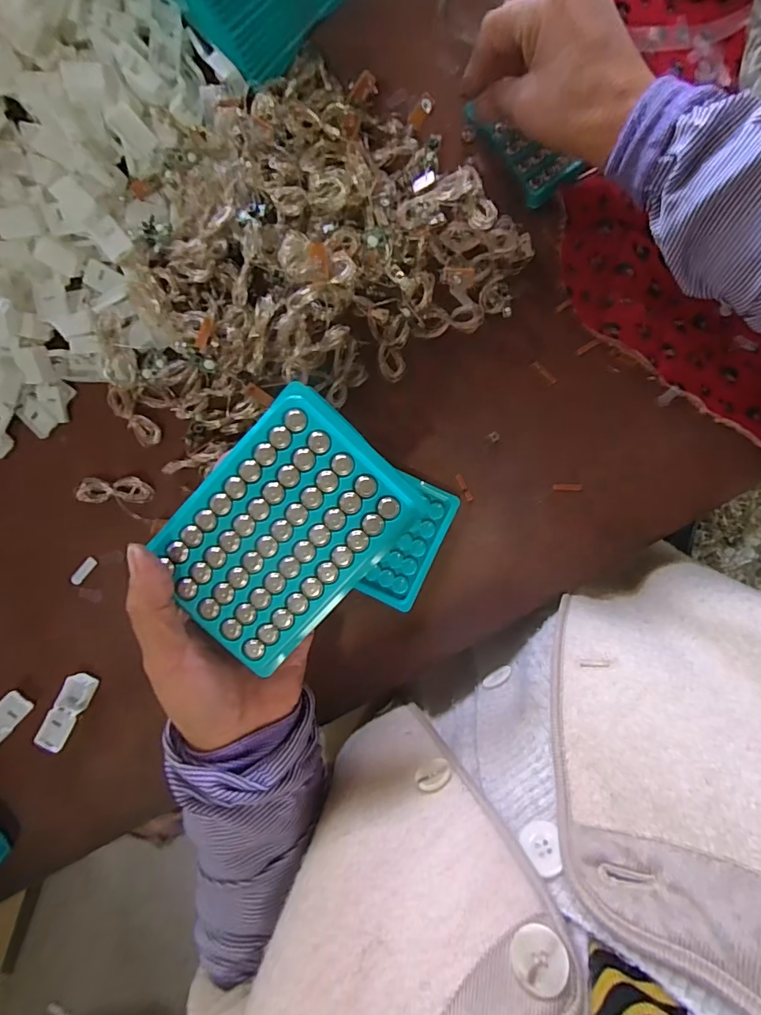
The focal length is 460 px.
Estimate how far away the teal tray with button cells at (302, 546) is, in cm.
23.8
